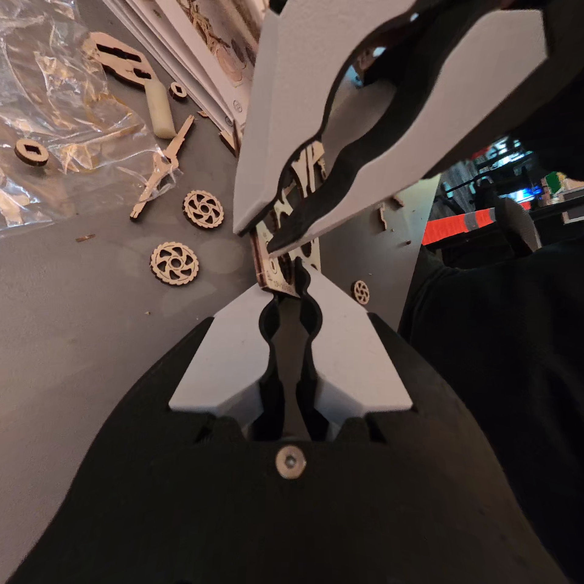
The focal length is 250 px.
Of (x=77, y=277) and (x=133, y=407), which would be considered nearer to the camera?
(x=133, y=407)

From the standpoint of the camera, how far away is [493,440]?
19.8cm

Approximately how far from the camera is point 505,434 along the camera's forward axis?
0.193 m

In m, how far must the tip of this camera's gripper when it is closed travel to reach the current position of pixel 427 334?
0.195

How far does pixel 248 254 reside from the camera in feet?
0.495

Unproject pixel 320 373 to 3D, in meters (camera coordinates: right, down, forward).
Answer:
(0.008, 0.024, 0.071)

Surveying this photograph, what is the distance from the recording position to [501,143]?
3571 mm

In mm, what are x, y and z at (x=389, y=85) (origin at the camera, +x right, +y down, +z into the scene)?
(35, -74, 88)

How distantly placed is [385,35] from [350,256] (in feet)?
0.483

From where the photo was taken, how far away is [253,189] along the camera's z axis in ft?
0.276

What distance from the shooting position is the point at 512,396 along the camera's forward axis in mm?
195

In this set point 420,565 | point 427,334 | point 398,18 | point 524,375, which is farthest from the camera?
point 427,334

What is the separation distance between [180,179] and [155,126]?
0.026 metres

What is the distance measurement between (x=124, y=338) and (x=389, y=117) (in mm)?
131

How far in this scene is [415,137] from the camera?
77 mm

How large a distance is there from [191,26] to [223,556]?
21.3 centimetres

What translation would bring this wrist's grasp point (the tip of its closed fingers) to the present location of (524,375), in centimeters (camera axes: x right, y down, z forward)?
(18.4, 8.2, 4.3)

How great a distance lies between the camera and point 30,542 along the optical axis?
3.07 inches

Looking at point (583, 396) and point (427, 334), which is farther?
point (427, 334)

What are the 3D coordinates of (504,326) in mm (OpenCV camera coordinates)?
(192, 31, 221)

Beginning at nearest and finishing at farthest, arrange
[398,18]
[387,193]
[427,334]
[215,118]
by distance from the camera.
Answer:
[398,18] → [387,193] → [215,118] → [427,334]

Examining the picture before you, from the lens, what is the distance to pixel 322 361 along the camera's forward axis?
75mm

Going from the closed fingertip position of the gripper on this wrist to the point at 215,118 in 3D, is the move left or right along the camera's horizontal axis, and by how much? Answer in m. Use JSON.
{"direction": "left", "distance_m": 0.046}

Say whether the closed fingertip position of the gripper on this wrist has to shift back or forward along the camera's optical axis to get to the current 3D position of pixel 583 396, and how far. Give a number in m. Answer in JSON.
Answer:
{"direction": "forward", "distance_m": 0.019}

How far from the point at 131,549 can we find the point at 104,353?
7.9 cm

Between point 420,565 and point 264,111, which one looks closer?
point 420,565

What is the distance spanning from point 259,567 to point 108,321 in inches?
3.94
